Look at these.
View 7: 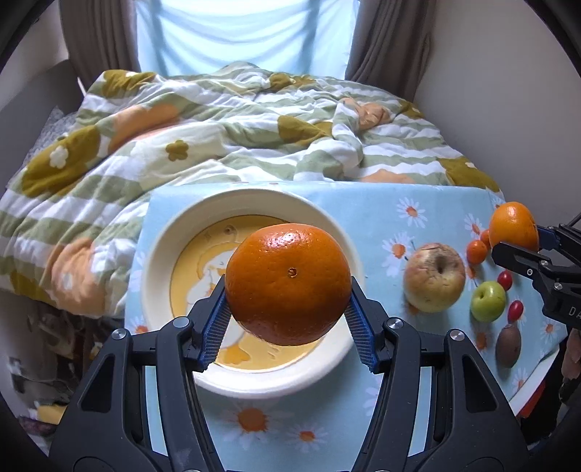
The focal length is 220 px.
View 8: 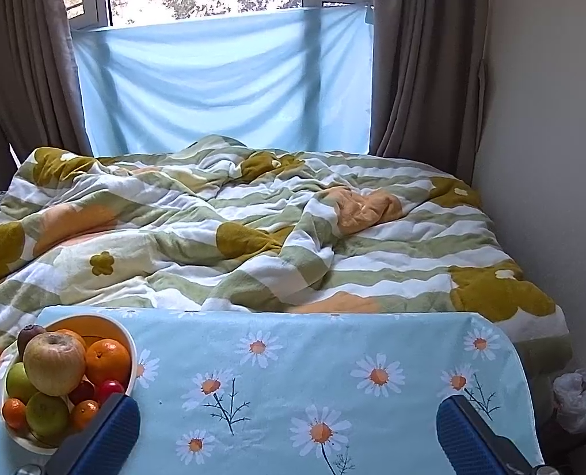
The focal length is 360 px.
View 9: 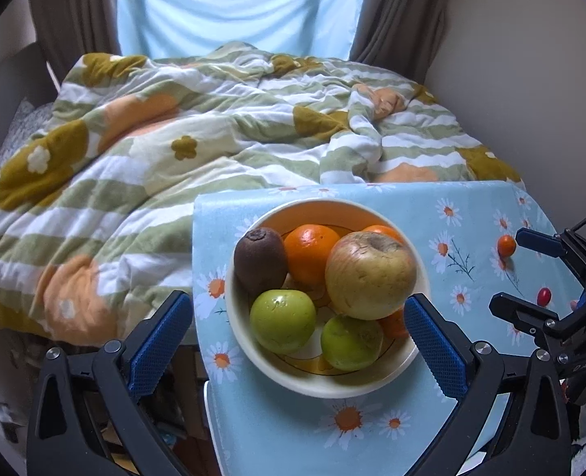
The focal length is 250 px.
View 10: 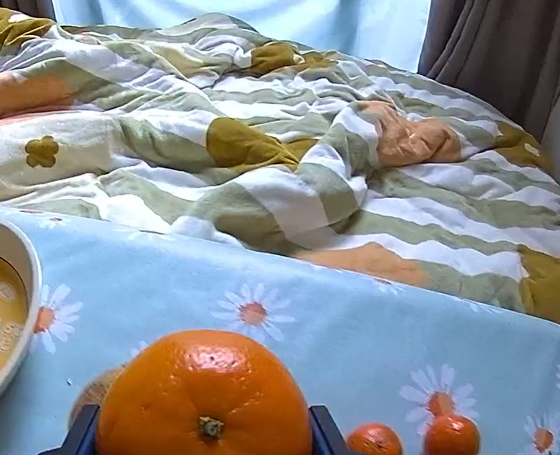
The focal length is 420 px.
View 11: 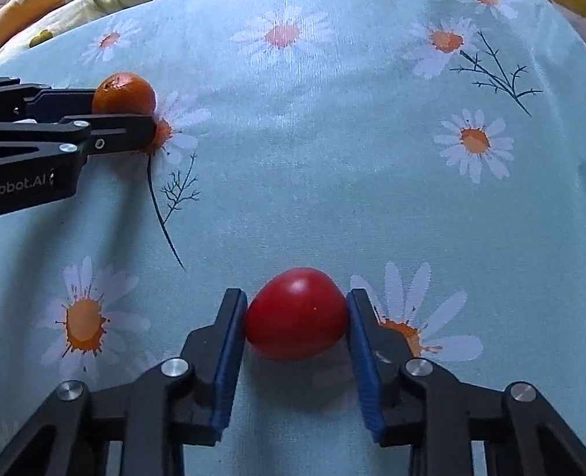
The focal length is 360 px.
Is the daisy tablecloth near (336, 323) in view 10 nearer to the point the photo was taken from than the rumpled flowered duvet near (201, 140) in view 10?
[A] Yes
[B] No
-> A
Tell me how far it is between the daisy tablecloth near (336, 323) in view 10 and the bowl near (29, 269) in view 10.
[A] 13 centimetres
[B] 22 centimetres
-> B
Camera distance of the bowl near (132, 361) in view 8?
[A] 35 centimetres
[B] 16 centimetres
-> A
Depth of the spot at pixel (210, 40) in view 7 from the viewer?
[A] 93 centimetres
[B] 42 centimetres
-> A
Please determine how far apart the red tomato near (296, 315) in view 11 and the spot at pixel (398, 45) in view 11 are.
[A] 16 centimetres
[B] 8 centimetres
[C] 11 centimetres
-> A
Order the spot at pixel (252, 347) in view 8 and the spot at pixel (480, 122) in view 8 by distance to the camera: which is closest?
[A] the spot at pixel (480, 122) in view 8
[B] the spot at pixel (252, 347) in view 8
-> B
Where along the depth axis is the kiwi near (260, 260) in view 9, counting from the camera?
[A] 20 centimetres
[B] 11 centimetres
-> A
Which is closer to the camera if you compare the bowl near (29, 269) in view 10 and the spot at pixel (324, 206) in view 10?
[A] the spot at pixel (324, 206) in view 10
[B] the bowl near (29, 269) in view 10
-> B
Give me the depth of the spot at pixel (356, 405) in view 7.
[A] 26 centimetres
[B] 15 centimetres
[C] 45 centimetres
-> B
